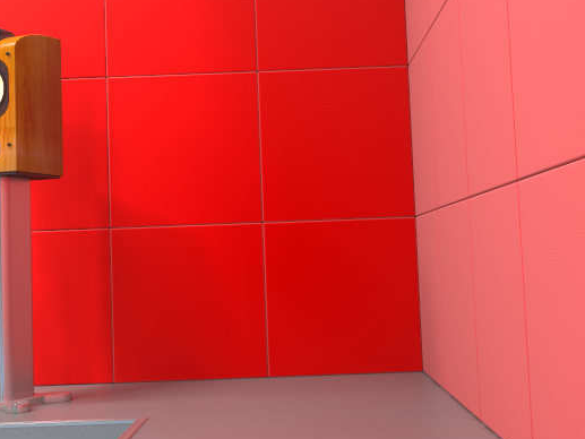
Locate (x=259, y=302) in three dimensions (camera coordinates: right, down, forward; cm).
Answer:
(-11, 27, 327)

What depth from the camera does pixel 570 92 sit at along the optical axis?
1419mm

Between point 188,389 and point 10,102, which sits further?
point 188,389

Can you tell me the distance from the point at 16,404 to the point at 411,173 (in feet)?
4.68

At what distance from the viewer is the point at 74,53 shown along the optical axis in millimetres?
3303

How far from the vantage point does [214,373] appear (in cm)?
326

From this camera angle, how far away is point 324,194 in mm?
3282

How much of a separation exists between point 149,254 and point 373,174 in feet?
2.55

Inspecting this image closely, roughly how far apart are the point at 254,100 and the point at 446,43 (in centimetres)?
95

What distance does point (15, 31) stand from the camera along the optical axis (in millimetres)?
3305

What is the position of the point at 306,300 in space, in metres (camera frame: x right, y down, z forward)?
(0.04, 0.26, 3.27)

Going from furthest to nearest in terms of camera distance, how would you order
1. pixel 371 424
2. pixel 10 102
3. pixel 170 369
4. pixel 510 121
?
pixel 170 369, pixel 10 102, pixel 371 424, pixel 510 121

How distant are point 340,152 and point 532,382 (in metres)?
1.64

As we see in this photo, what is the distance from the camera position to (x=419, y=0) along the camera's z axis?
296 cm

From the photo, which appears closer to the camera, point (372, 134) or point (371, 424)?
point (371, 424)

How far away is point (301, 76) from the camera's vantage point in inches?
130

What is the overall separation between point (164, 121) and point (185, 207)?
292 millimetres

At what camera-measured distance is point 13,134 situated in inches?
107

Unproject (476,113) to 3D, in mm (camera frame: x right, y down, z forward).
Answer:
(393, -226, 2134)

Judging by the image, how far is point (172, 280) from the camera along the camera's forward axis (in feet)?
10.7

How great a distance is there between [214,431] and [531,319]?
85 centimetres

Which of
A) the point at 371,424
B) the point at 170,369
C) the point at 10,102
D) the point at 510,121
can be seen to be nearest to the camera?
the point at 510,121

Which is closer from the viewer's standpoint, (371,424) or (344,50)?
(371,424)
